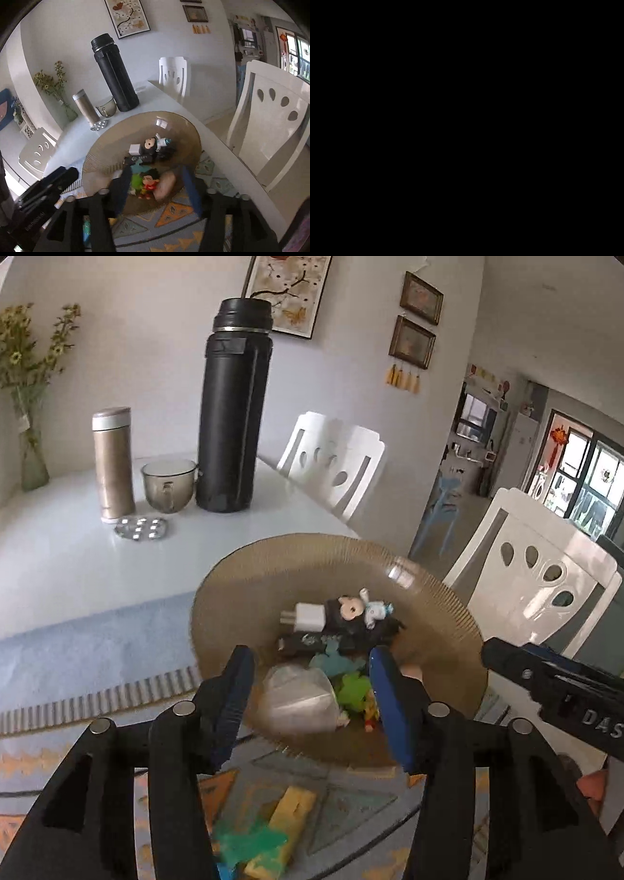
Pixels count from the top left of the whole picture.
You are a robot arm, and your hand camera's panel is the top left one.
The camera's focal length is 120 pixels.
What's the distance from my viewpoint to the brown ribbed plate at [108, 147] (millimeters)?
310 mm
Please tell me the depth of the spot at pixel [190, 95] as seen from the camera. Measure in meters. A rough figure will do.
1.11 m
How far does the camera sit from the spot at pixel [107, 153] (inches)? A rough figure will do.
12 in
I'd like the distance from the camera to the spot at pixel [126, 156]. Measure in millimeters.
307 mm
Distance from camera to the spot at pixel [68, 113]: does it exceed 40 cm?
yes
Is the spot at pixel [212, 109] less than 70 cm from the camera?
no
